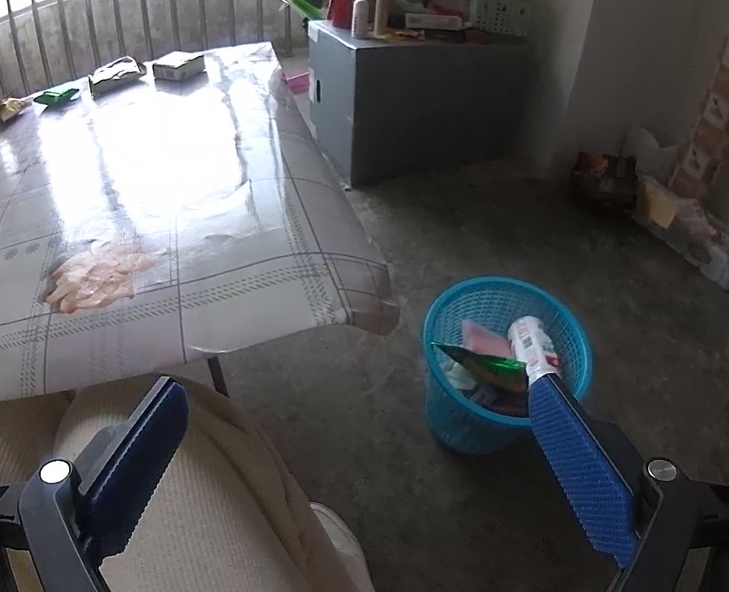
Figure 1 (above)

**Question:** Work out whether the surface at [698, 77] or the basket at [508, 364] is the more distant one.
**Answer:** the surface at [698, 77]

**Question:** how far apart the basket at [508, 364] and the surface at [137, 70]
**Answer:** around 27.0 inches

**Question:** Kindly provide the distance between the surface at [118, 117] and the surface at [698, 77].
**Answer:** around 67.7 inches

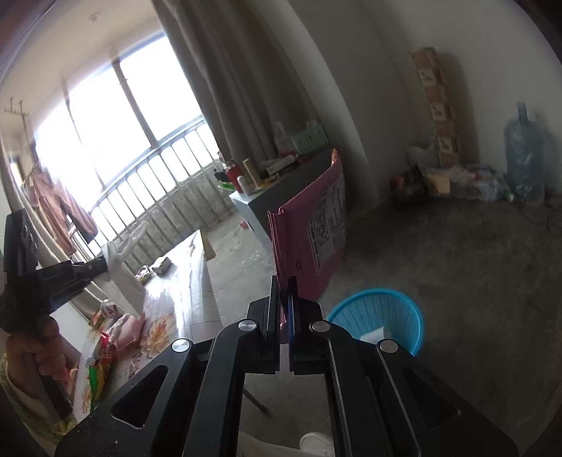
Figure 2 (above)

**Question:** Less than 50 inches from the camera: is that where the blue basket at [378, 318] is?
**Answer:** yes

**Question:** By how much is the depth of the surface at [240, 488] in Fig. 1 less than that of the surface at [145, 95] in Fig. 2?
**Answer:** 54.2 inches

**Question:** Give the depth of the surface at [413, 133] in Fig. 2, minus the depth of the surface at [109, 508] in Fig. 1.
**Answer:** 44.0 inches

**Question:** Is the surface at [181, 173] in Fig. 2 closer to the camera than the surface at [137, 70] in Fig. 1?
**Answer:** no

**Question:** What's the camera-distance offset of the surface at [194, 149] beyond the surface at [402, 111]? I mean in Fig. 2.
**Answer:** around 32.5 inches

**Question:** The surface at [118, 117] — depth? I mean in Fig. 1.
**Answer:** around 17.1 inches

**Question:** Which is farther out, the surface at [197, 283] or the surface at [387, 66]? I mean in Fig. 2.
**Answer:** the surface at [387, 66]

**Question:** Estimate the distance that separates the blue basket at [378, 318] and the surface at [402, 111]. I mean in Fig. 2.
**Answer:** around 49.4 inches

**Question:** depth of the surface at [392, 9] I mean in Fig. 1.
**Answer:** around 38.1 inches

